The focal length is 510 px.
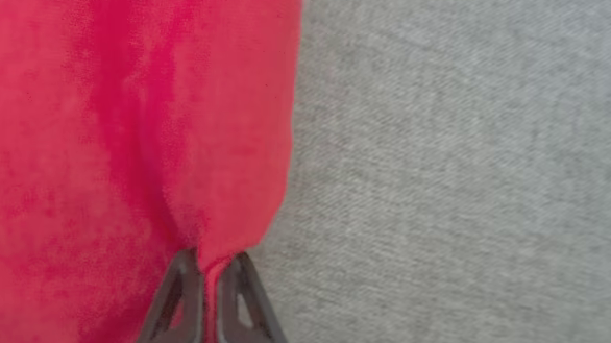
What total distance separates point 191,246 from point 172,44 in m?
0.05

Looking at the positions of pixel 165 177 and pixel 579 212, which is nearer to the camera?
pixel 165 177

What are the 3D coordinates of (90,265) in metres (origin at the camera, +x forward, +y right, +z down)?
(0.106, -0.047, 0.020)

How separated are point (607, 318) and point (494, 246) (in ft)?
0.11

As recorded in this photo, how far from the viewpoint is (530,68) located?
0.14 m

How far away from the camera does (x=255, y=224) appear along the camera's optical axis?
0.358 feet

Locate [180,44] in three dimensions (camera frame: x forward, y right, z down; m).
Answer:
(0.114, -0.027, -0.028)

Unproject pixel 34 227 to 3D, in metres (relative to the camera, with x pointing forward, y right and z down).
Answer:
(0.105, -0.059, 0.012)

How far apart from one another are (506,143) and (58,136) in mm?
105

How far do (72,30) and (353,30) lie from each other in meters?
0.07

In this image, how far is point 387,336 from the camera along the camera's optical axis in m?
0.12

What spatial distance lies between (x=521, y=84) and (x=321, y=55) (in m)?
0.05

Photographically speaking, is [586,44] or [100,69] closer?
[100,69]

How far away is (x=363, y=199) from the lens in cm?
12.4

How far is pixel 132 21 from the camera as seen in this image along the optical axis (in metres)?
0.12

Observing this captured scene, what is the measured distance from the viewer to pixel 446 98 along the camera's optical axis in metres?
0.13

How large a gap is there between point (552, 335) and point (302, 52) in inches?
3.52

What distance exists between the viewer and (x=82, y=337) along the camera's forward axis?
10.2 cm

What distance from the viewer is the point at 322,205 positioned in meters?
0.12

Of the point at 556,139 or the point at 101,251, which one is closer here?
the point at 101,251

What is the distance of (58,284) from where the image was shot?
10.4 centimetres
